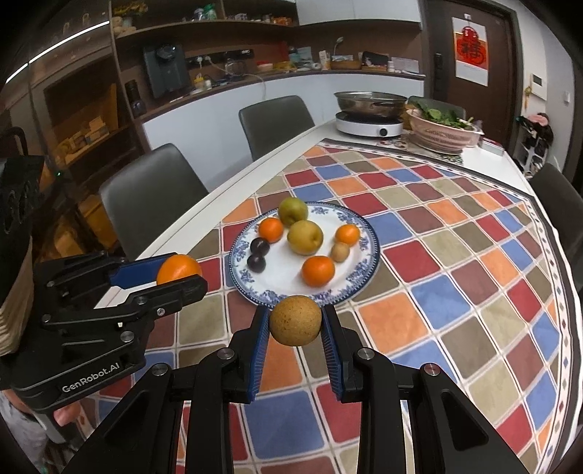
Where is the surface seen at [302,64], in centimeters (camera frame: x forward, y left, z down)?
(155.7, -6.8, -173.3)

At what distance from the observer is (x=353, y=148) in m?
0.593

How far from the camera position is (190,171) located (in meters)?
0.755

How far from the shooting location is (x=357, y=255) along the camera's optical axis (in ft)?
0.980

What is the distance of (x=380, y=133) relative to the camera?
59.5 centimetres

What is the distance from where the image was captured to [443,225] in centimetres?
32.7

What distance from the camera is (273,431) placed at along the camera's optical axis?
164 millimetres

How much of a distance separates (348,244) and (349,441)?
9.62 inches

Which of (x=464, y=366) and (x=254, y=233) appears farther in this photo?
(x=254, y=233)

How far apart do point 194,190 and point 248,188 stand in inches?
16.14

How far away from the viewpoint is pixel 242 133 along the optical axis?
1088mm

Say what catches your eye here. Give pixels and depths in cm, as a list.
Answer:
- brown speckled round fruit (296, 321): 10.0 cm

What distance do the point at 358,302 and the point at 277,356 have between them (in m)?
0.114

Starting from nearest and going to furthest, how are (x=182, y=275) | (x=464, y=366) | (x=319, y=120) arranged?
(x=182, y=275) < (x=464, y=366) < (x=319, y=120)

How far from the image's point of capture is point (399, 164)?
0.500 meters

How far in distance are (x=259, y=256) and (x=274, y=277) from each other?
0.035 meters

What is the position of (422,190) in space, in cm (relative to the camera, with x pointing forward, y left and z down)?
(40.5, -26.7, -12.7)

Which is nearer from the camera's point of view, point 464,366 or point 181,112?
point 464,366
